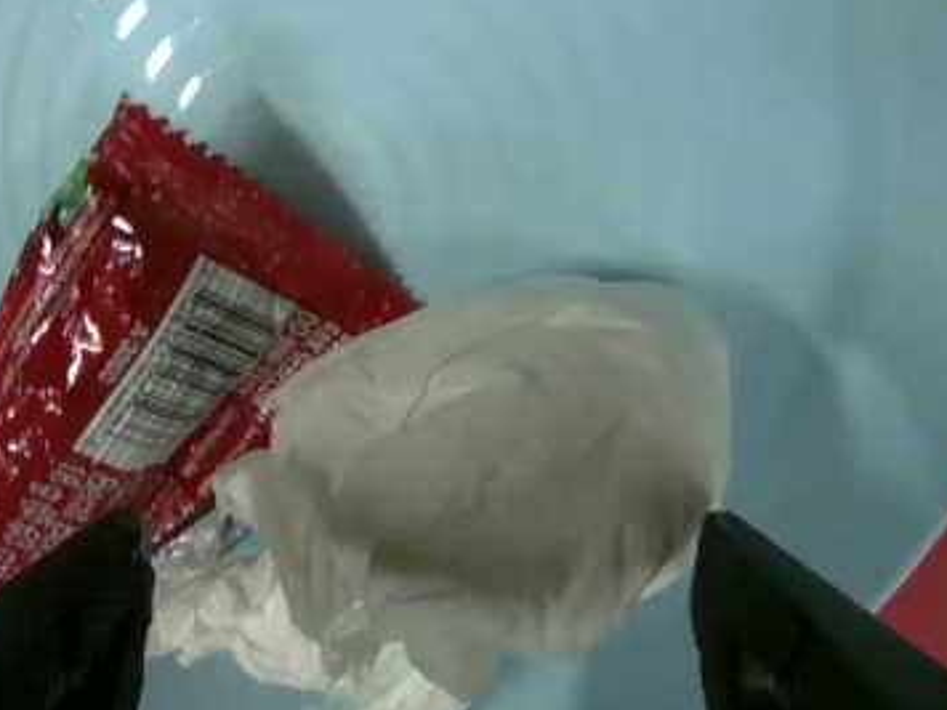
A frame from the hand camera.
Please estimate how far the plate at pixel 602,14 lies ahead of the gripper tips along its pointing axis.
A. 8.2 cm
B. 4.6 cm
B
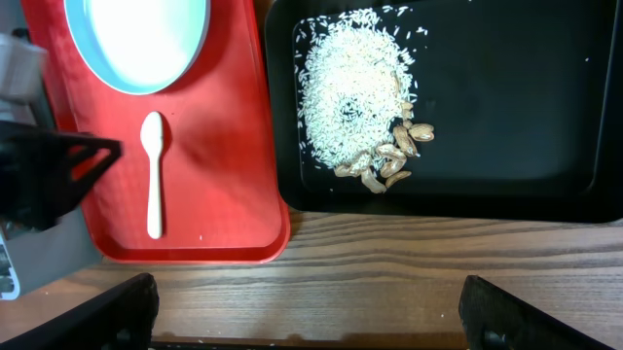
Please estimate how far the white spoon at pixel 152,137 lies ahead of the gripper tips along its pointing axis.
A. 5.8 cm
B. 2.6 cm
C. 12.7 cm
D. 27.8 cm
D
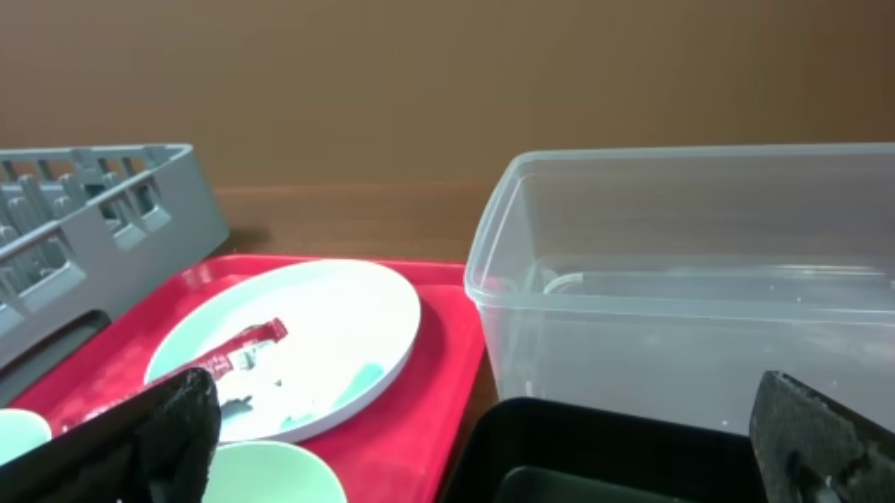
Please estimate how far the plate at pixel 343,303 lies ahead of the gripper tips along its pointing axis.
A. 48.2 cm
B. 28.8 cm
B
